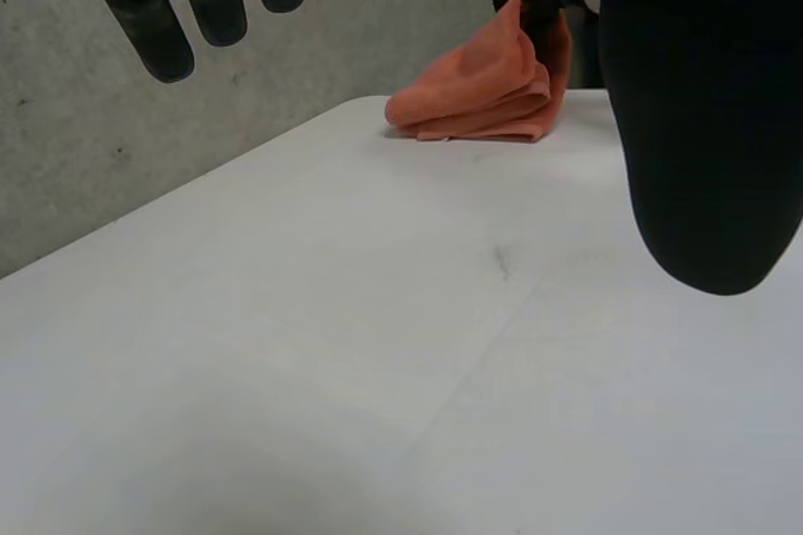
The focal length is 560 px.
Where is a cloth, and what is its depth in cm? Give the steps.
Pixel: (474, 93)
Edge pixels: (439, 140), (569, 32)
Size in the image = sqrt((569 - 439)**2 + (140 - 32)**2) = 169 px
Actual size ~ 19.0 cm
Depth = focal length * actual size / size in the image = 560 * 19.0 / 169 = 63.0 cm
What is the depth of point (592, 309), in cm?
34.7
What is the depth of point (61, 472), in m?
0.314
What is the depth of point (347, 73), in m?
0.989
